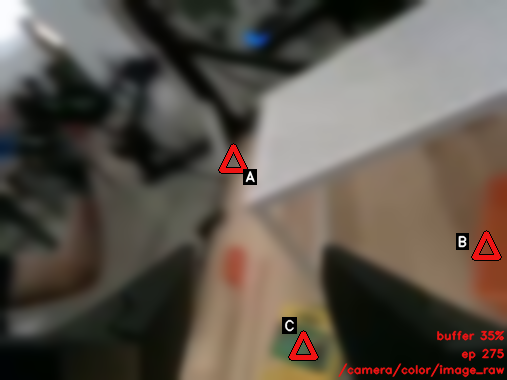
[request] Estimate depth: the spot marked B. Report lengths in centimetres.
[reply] 28.0
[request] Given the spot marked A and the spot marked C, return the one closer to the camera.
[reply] spot marked C
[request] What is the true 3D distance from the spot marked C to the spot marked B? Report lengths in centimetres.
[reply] 17.4
